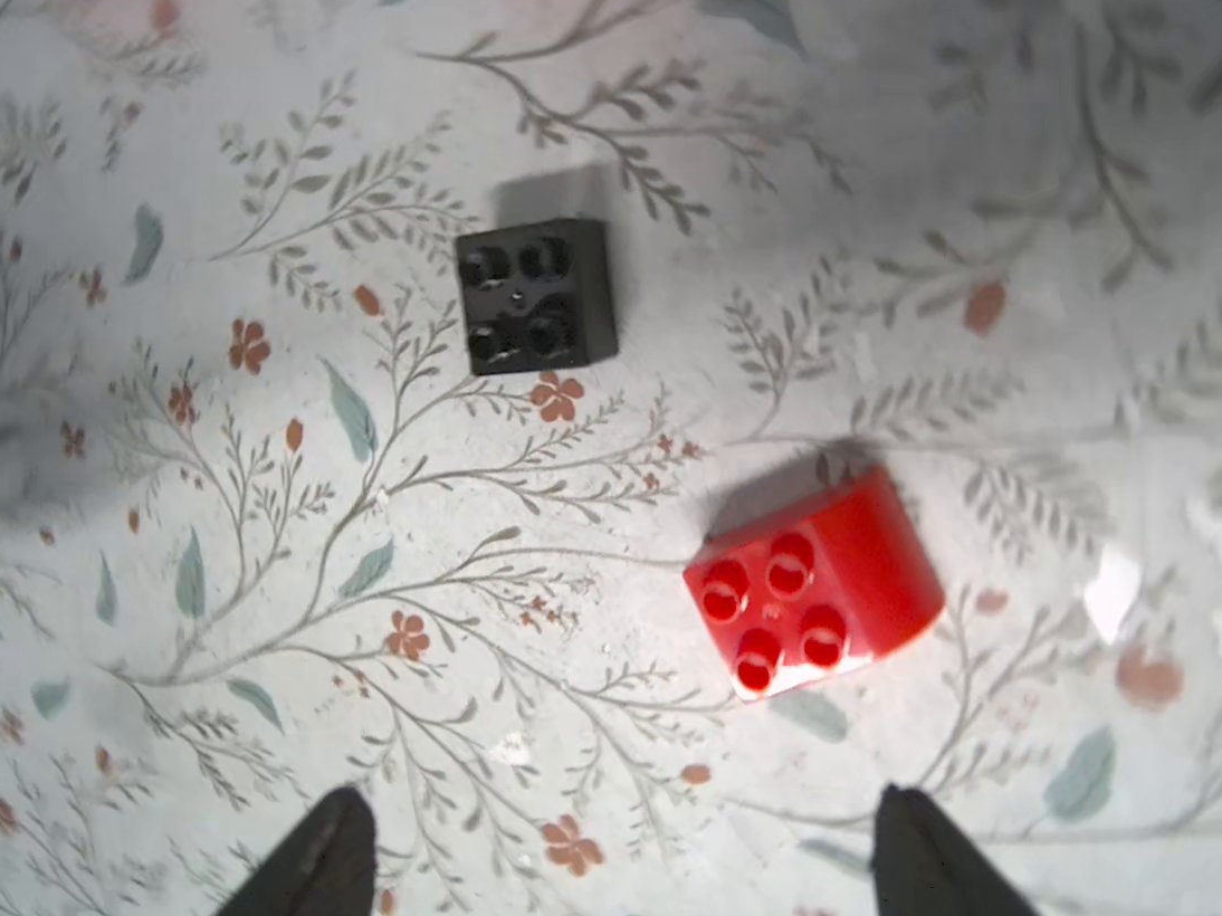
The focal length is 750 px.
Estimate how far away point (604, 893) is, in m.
0.216
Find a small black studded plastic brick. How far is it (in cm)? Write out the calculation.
Pixel: (535, 287)
Edges: (461, 305), (610, 288)
Apparent size = sqrt((610 - 461)^2 + (305 - 288)^2) = 150 px
Actual size ≈ 3.6 cm
Distance = focal length * actual size / apparent size = 750 * 3.6 / 150 = 18.0 cm
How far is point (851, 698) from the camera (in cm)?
18.2
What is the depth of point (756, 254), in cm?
17.4
